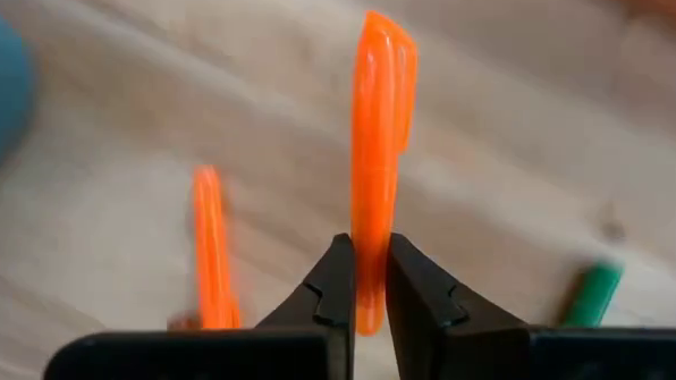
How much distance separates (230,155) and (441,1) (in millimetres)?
114

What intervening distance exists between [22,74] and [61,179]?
1.77 inches

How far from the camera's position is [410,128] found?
0.16m

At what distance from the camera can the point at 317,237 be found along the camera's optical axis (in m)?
0.16

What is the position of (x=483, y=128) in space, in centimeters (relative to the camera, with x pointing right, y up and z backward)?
(6.3, 2.7, -15.9)

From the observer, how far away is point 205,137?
0.525 ft

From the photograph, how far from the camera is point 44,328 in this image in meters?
0.16

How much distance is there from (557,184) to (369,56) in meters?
0.12

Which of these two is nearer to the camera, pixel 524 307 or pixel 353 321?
pixel 353 321

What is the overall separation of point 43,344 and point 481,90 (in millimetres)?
225

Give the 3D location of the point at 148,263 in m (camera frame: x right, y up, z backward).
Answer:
(-0.084, -0.033, -0.161)

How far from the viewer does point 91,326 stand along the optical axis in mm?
163

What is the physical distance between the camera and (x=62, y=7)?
160 millimetres

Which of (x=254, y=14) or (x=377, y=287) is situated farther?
(x=254, y=14)

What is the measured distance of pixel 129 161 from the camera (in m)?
0.16

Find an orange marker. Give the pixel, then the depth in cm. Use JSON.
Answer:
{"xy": [372, 153], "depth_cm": 9.1}

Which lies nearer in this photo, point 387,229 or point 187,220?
point 387,229

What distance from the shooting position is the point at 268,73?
6.28 inches
